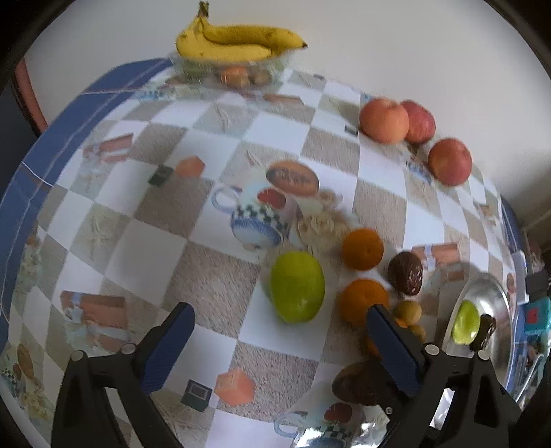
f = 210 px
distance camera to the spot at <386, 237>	7.7 in
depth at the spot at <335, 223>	7.6 in
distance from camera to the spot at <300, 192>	7.8 in
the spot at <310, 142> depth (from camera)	8.7 in
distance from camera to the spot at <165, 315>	5.6 in
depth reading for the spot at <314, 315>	5.4 in
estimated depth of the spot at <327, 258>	7.1 in
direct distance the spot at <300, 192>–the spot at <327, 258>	2.7 in
